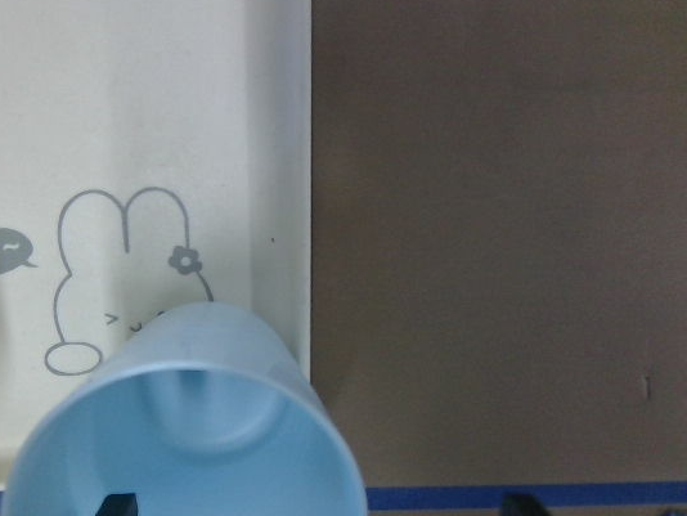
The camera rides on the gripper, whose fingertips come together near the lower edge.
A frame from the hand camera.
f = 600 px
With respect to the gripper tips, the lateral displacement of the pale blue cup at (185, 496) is 1.6 in to the left.
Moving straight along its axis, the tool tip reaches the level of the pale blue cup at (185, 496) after 1.0 in.
